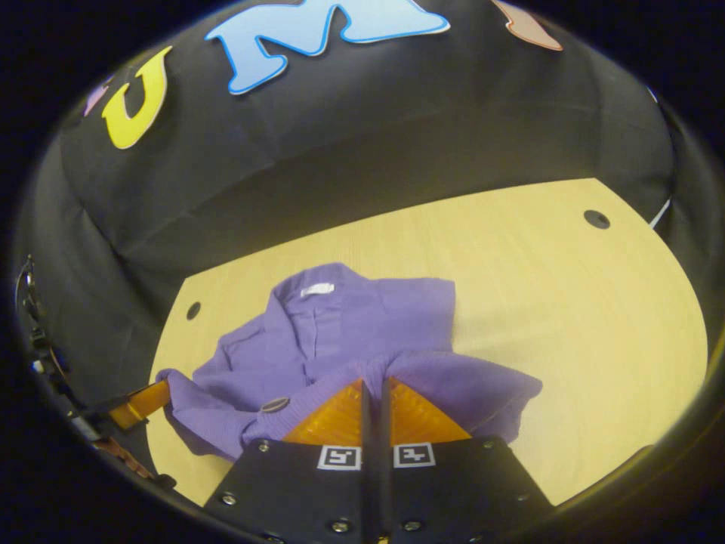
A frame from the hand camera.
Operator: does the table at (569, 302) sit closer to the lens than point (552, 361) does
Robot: no
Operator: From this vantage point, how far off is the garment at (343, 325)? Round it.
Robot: about 29 centimeters
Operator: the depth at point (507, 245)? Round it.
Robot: about 30 centimeters
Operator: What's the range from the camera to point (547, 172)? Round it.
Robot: about 34 centimeters
